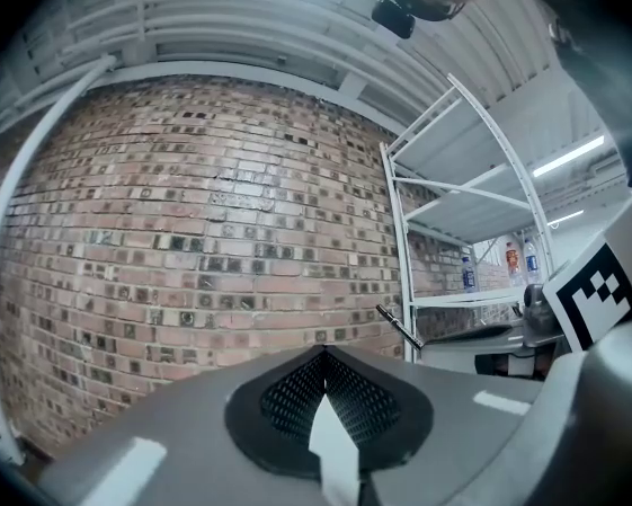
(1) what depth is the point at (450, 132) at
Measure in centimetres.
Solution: 72.0 cm
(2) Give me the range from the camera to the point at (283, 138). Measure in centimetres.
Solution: 77.5 cm
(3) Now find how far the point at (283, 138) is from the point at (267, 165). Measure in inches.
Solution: 8.5 in
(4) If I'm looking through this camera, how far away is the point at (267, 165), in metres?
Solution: 0.697 m
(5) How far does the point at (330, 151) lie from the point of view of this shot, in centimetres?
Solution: 87.2 cm
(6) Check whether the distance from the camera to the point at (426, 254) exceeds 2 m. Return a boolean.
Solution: false
